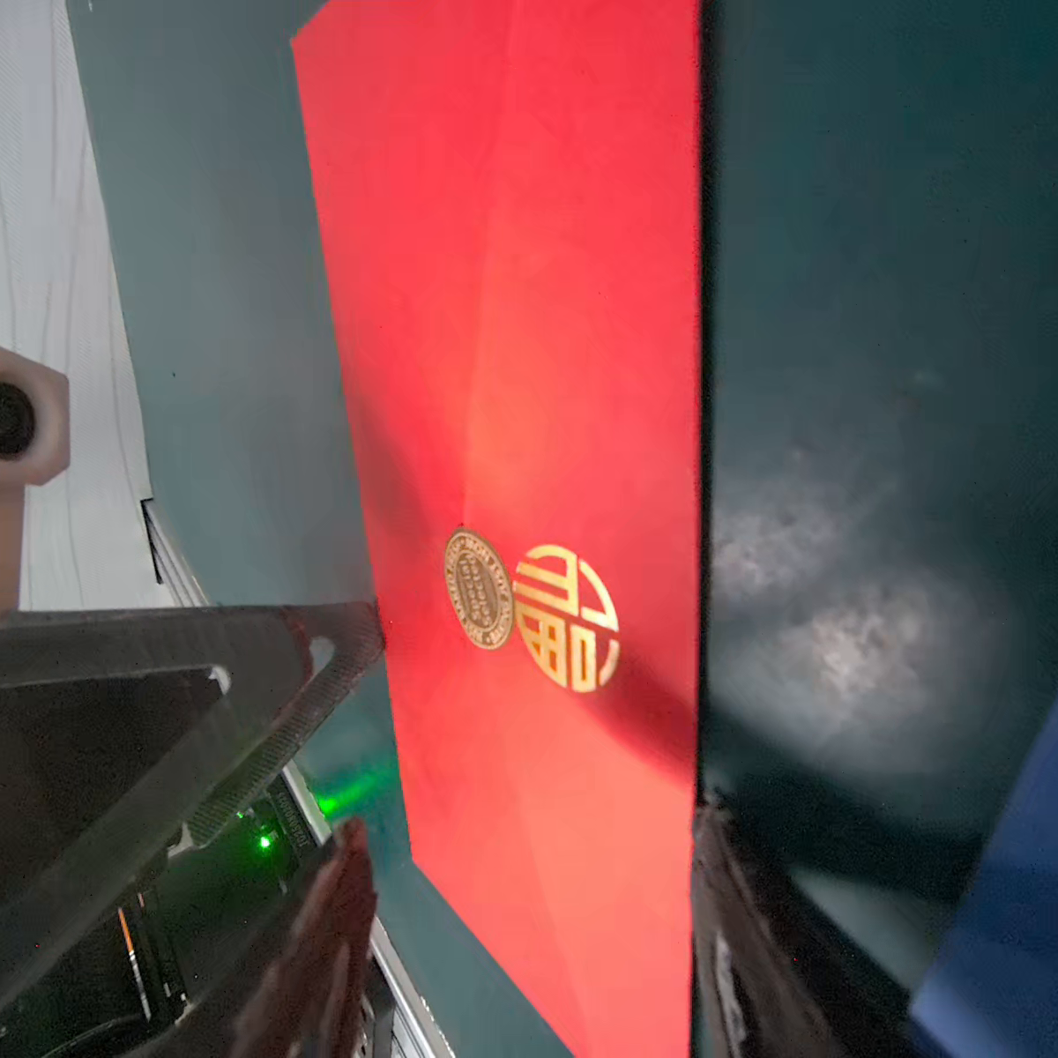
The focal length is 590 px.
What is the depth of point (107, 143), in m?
0.310
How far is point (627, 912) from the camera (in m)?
0.115
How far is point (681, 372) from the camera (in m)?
0.079
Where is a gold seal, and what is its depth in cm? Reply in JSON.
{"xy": [475, 575], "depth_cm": 12.9}
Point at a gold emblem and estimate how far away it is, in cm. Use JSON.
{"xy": [563, 629], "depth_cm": 11.0}
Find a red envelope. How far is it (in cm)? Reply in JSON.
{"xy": [504, 122], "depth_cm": 9.2}
